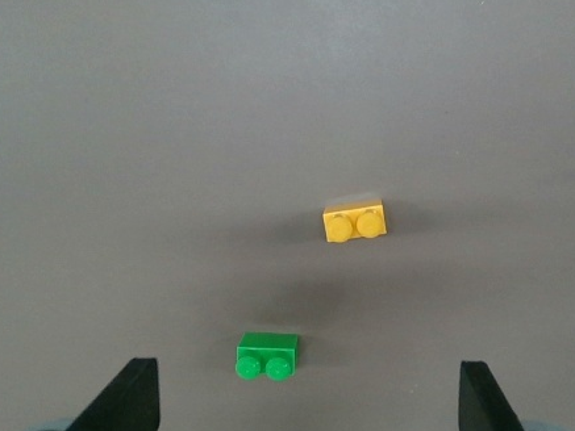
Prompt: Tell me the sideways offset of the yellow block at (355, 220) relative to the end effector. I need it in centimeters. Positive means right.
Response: 2.2

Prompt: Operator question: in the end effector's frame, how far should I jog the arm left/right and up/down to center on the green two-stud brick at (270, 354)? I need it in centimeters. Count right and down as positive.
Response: (-6.9, 16.0)

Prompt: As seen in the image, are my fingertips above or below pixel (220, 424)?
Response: above

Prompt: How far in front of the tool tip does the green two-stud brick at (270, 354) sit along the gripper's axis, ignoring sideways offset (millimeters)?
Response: 371

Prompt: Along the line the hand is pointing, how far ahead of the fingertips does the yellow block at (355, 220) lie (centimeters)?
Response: 35.8

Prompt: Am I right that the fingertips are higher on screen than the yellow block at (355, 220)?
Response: no

